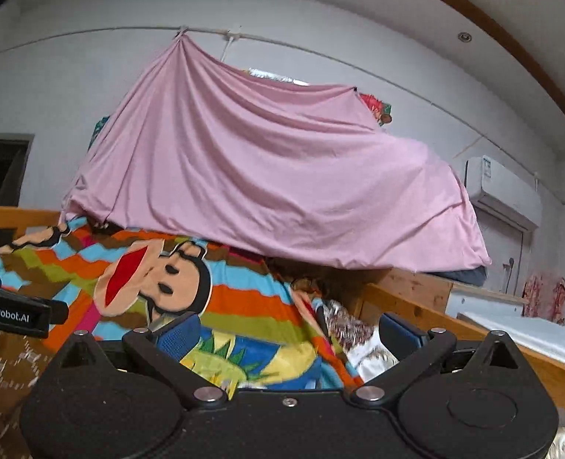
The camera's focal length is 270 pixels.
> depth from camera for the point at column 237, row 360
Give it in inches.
20.2 in from the camera.
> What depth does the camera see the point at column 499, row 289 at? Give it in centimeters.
About 147.8 cm.
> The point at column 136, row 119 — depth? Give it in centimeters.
Maybe 99.7 cm.
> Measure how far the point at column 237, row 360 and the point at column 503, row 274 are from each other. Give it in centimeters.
Somewhere around 193.2 cm.
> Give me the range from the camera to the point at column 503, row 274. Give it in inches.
58.6 in.
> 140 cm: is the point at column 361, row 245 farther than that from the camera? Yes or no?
No
